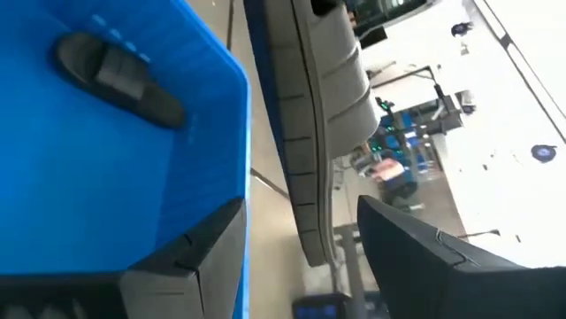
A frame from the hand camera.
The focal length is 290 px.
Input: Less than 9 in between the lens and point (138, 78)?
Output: No.
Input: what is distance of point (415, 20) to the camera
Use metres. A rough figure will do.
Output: Around 4.58 m.
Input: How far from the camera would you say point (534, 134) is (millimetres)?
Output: Around 3842 mm.
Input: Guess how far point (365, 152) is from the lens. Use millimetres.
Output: Around 4353 mm.
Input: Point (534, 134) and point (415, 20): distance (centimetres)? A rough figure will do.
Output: Around 238 cm.
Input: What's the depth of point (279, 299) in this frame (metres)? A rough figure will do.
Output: Around 2.42 m.
